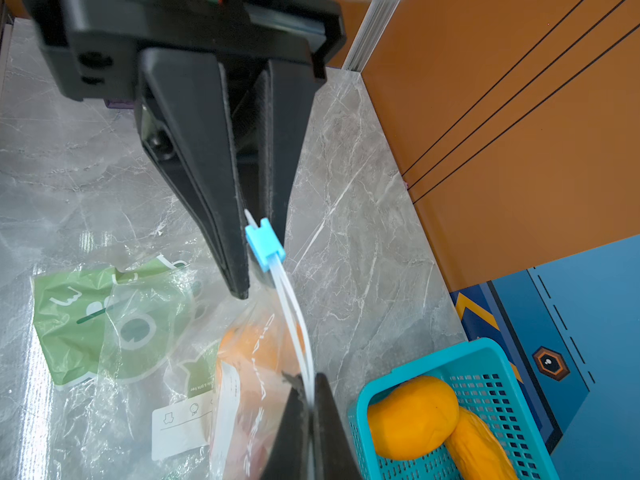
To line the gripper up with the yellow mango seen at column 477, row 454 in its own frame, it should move 8.9 in to the right and 12.7 in down.
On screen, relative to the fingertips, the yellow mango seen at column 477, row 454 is lower.
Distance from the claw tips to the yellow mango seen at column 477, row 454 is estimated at 16.5 in.
